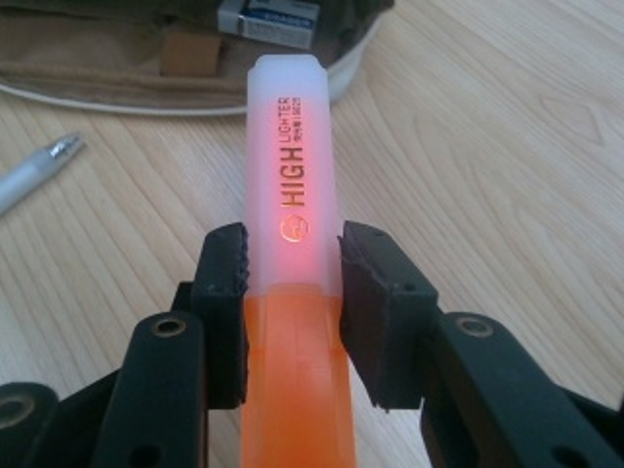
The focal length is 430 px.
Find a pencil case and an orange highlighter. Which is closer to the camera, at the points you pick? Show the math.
Pencil case: pixel (77, 53), depth ≈ 19.9 cm
Orange highlighter: pixel (299, 433), depth ≈ 7.3 cm
Depths: 7.3 < 19.9
Answer: orange highlighter
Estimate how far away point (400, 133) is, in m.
0.178
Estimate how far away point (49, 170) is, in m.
0.174
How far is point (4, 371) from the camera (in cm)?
14.6
